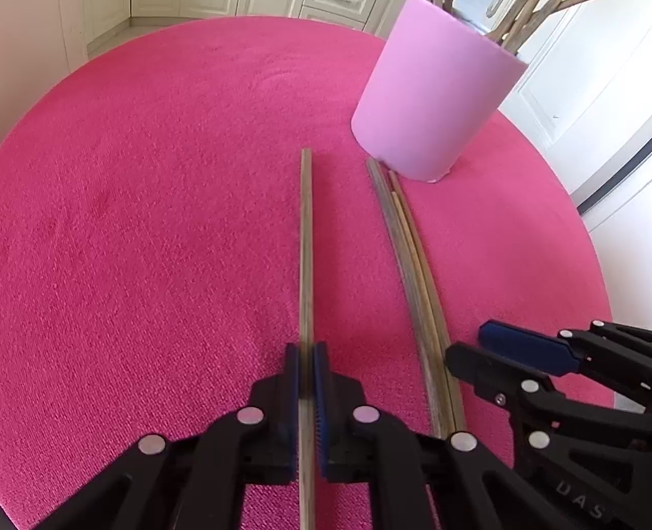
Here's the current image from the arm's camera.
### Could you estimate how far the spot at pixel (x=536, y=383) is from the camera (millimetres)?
94mm.

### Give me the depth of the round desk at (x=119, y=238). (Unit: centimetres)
12.3cm.

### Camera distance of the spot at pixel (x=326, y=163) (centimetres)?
18.3cm.

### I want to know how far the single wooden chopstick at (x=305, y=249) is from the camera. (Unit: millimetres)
147mm.

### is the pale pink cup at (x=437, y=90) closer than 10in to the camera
Yes.

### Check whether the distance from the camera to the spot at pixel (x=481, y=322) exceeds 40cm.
No.

